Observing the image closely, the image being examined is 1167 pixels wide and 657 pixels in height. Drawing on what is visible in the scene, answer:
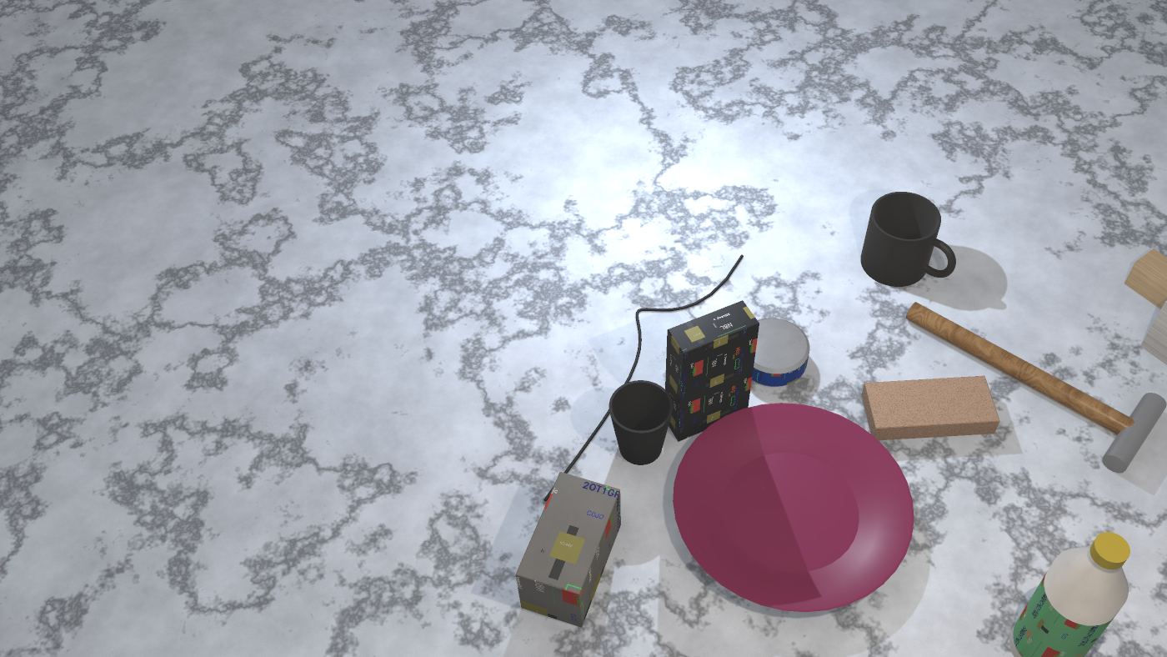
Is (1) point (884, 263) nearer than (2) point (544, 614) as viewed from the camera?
No

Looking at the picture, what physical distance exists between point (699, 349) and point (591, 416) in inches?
8.15

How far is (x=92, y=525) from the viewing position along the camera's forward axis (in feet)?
4.271

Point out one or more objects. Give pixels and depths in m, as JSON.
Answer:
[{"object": "hammer", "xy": [1054, 388], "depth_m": 1.346}, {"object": "mug", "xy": [902, 254], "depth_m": 1.434}]

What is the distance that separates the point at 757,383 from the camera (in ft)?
4.555

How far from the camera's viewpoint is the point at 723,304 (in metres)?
1.472

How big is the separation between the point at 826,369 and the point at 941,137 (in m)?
0.464

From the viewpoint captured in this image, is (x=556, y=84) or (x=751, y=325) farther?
(x=556, y=84)

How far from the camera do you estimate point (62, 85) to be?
1.796 metres

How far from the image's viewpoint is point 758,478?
1306 millimetres

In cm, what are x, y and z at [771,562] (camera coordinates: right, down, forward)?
(20.3, 25.2, 124.0)

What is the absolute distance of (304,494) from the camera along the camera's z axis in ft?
4.322

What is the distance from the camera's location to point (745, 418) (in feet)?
4.386

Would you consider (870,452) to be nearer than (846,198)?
Yes

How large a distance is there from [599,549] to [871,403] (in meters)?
0.378

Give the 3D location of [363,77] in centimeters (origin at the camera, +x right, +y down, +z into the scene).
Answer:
(-34.1, -38.9, 178.2)

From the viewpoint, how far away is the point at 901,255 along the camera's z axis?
56.51 inches

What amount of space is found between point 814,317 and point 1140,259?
0.412 m
